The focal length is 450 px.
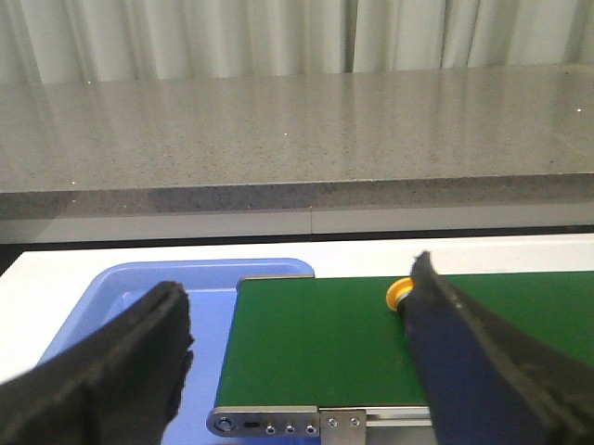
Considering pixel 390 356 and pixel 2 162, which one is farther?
pixel 2 162

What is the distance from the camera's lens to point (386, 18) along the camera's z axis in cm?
117.1

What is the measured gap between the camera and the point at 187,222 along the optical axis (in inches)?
25.42

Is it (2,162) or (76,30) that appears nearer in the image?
(2,162)

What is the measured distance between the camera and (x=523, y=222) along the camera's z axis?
63.6cm

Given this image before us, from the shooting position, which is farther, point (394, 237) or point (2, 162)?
point (2, 162)

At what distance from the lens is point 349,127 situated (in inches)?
31.69

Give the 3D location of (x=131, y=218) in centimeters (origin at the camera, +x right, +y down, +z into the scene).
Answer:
(-23.3, 2.3, 64.0)

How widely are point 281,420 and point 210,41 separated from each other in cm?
104.5

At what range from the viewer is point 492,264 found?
583mm

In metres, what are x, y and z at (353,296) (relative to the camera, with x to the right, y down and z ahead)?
(0.053, 0.091, 0.437)

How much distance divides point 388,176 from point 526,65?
0.77 meters

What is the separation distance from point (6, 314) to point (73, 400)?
0.57 meters

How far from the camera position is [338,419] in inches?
13.01

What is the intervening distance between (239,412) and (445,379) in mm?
268

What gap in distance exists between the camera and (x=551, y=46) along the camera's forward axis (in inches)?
46.15

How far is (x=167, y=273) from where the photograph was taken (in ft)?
1.82

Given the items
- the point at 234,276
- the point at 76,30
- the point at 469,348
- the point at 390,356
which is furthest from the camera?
the point at 76,30

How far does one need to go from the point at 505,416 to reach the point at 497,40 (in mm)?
1289

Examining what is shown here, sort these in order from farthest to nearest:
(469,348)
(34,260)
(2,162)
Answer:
(2,162) → (34,260) → (469,348)

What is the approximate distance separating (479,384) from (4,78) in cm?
142.3

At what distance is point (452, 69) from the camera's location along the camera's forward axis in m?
1.17

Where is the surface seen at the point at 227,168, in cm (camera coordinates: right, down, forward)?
(-10.2, -4.9, 66.0)
